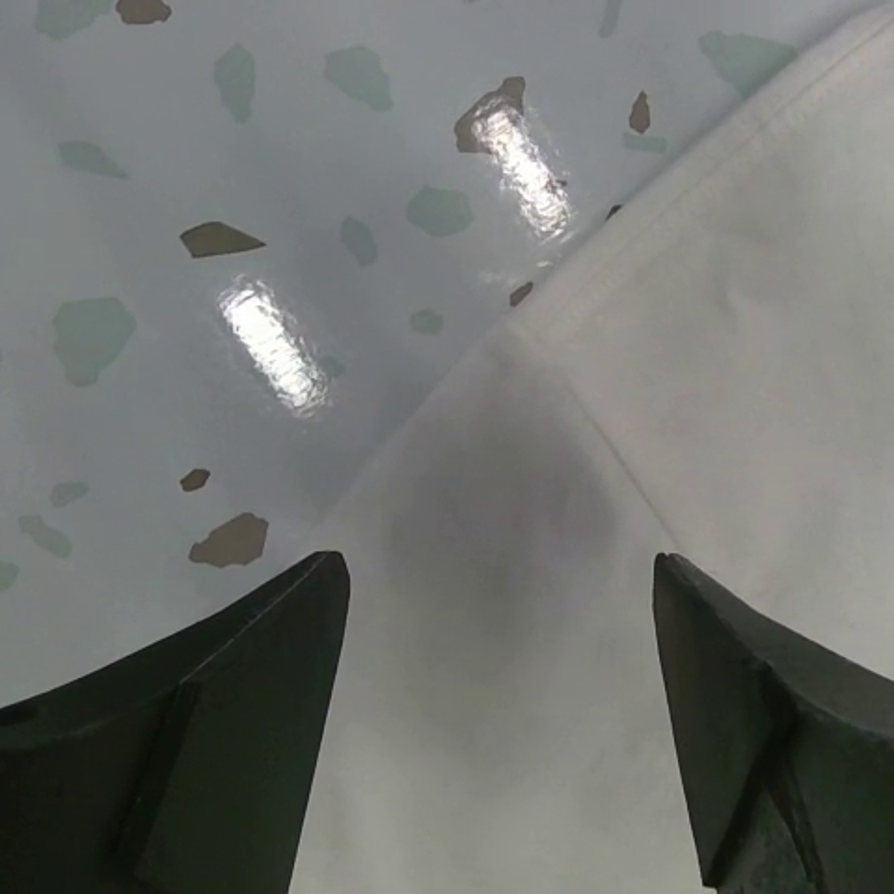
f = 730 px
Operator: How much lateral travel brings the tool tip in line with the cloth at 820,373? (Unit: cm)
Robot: 7.8 centimeters to the right
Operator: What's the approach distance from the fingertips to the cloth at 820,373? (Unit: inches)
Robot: approx. 2.1 inches
